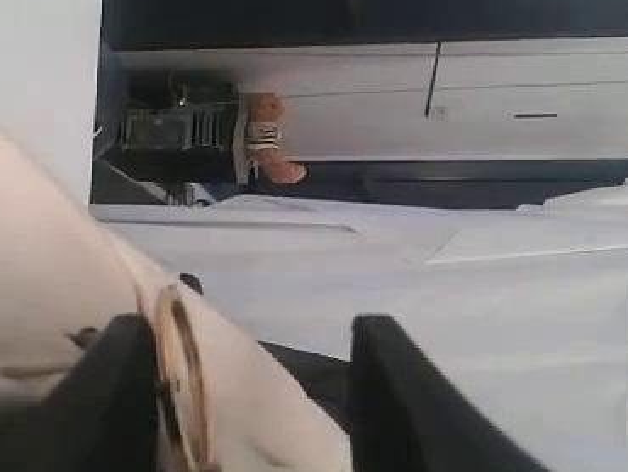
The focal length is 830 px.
From the viewpoint of this photo, the point at column 576, row 87 is 7.2 feet away.
The actual distance between the point at column 491, row 11 and the point at column 487, row 314 is close to 2.2 feet.
Looking at the point at column 61, row 84 and the point at column 487, row 314, the one further back is the point at column 487, row 314.
Seen from the camera, the point at column 491, row 11 lies at a depth of 6.2 feet.
The camera's distance to the point at column 387, row 172 is greater than its distance to the point at column 464, row 337 by 3.7 feet.
In camera coordinates, the point at column 102, row 384 has a depth of 0.3 feet.
The direct distance between the point at column 464, row 337 and the point at column 102, row 384 works out to 5.9 feet.
As the crow flies, the point at column 387, row 172 to the point at column 576, row 87 is 3.0 feet.
